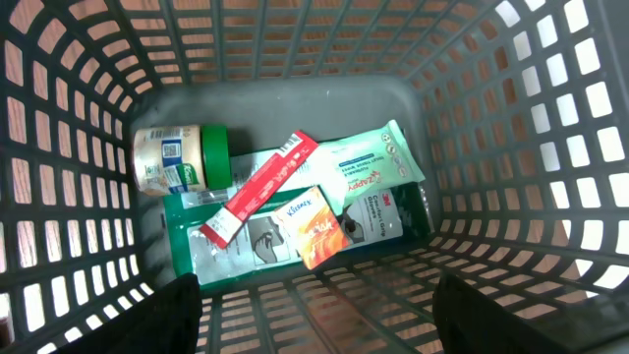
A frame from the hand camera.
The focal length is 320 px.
[request] If the picture stays fixed, which way must the frame move to put the basket at (x=494, y=75) in the centre, right or left?
[reply] right
[request] Laying a cloth over one half of the frame, left or right, which half leaves the green lid covered?
[reply] left
[request] Is the strip of image to the left of the green lid wider than the strip to its right?
[reply] no
